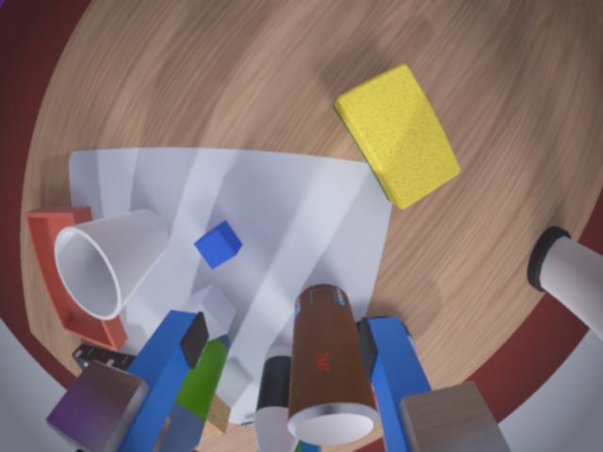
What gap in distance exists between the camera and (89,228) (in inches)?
4.90

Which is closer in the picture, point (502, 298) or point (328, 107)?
point (328, 107)

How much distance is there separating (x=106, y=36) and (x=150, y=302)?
305mm

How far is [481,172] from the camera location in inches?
7.62

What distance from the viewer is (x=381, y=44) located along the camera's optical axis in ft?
0.54

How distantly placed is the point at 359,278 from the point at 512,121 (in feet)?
0.75

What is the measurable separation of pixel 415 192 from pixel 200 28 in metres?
0.23

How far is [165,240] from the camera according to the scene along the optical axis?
0.21 metres

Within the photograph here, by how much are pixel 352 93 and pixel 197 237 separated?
177mm

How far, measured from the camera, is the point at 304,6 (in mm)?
154

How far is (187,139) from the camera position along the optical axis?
0.19 meters

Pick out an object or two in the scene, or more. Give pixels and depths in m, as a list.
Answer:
- can (328, 371): 0.126 m
- sponge (398, 136): 0.158 m
- cube (219, 245): 0.189 m
- tray (54, 284): 0.227 m
- cup (122, 251): 0.139 m
- block (212, 309): 0.204 m

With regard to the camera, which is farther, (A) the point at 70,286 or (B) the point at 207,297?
(B) the point at 207,297

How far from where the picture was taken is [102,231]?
132mm

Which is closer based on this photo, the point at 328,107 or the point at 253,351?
the point at 328,107

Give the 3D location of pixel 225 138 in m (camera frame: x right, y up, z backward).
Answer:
(-0.062, 0.071, -0.190)

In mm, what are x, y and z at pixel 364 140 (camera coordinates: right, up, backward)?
(43, 58, -161)

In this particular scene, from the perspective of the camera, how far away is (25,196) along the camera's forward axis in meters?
0.20
